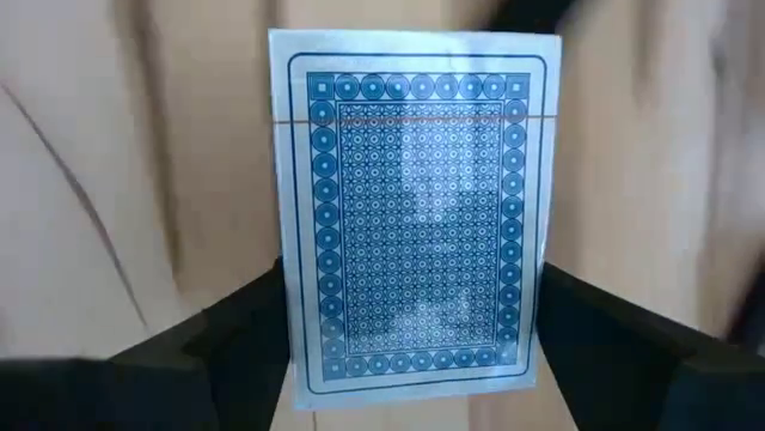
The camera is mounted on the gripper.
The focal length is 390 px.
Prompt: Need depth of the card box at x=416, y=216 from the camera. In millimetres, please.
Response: ~89 millimetres.

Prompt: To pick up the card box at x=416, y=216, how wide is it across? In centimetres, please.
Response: ~6.3 centimetres.

